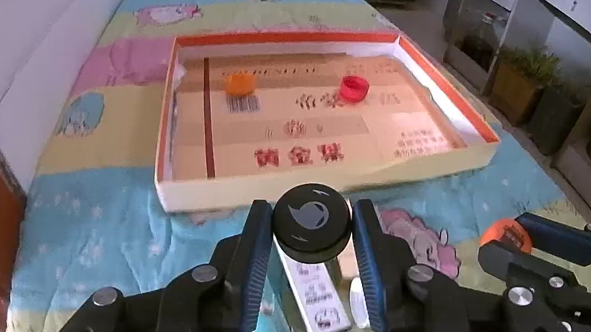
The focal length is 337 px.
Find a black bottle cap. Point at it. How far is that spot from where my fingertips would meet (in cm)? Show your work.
Where the fingertips would meet: pixel (313, 209), depth: about 13.1 cm
Black bottle cap: pixel (313, 225), depth: about 11.6 cm
Ahead = object depth - fingertip depth = 11.6 - 13.1 = -1.5 cm
Right of the fingertips: about 0.0 cm
Down from the fingertips: about 0.2 cm
Distance = sqrt(ahead^2 + right^2 + down^2) = sqrt((-1.5)^2 + 0.0^2 + 0.2^2) = 1.5 cm
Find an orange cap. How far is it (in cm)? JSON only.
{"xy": [239, 84], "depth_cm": 32.8}
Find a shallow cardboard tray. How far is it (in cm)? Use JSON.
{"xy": [300, 105], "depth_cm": 33.0}
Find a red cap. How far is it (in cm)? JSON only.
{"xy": [353, 88], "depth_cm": 36.7}
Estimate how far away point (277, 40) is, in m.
0.406
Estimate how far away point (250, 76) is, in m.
0.339
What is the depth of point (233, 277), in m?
0.075
